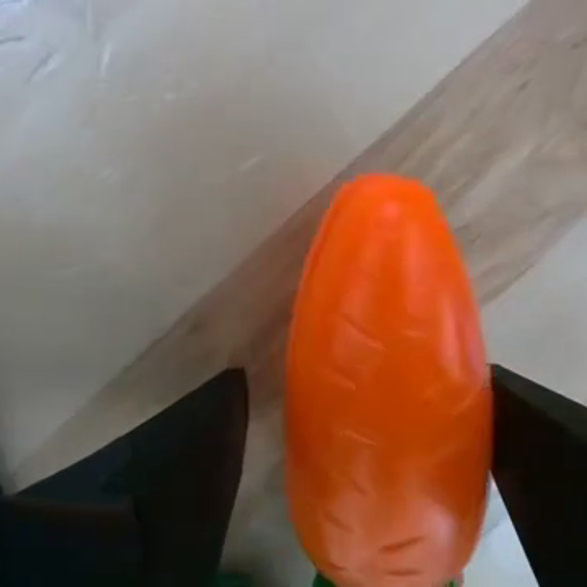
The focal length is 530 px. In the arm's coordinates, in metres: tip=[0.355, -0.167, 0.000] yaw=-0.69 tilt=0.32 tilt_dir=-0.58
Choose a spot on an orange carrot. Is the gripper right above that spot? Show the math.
Orange carrot: pixel (385, 375)
Spot straight below the gripper: (357, 391)
Offset right in the image ≈ -0.006 m (measured parallel to the ground, though from here the point appears right of the landing spot)
Offset up in the image ≈ 0.017 m
Image right, in the arm's axes = (cos(yaw), sin(yaw)) = (cos(-0.69), sin(-0.69)) = (0.771, -0.637)
Image up, in the arm's axes = (-sin(yaw), cos(yaw)) = (0.637, 0.771)
Move = offset right × image right + offset up × image up = -0.006 × (0.771, -0.637) + 0.017 × (0.637, 0.771) = (0.006, 0.017) m
Target = tip + move = (0.355, -0.167) + (0.006, 0.017) = (0.361, -0.150) m
Length of the move = √(0.006² + 0.017²) = 0.018 m
Lined up (within 0.02 m)? 0.018 < 0.02, so yes
